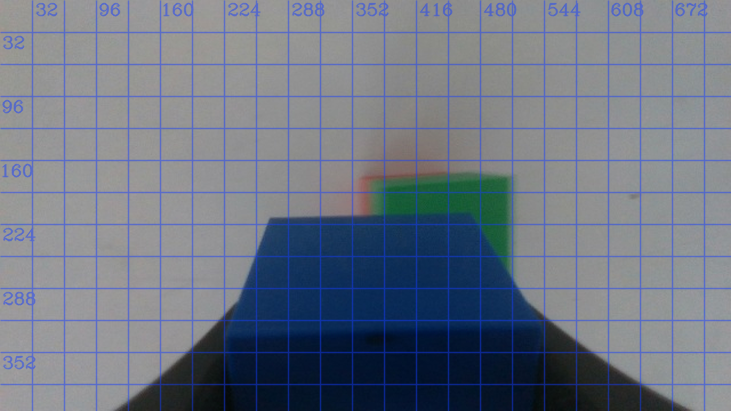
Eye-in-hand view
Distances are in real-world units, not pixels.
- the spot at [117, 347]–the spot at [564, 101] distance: 0.287 meters
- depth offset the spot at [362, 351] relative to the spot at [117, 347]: -0.187 meters
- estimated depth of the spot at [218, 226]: 0.285 meters
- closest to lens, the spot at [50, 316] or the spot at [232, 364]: the spot at [232, 364]
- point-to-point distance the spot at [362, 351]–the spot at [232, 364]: 0.024 meters
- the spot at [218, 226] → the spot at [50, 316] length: 0.102 meters
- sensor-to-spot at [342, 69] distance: 0.284 meters
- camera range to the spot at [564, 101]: 0.298 meters
